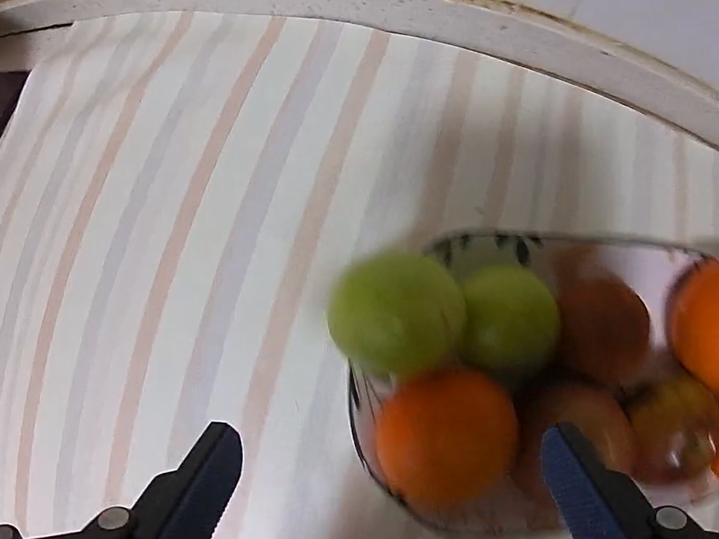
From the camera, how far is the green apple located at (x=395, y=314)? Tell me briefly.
I'd estimate 161 mm.
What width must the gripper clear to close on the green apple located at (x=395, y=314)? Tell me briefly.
The green apple located at (x=395, y=314): about 53 mm.
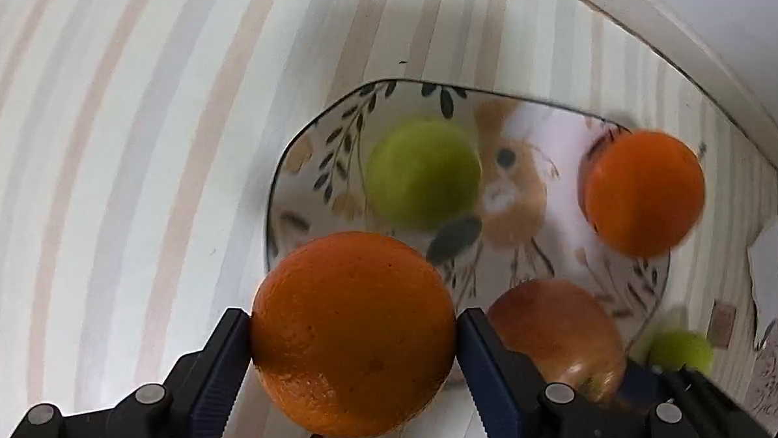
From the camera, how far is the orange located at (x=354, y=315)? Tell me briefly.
I'd estimate 98 mm.
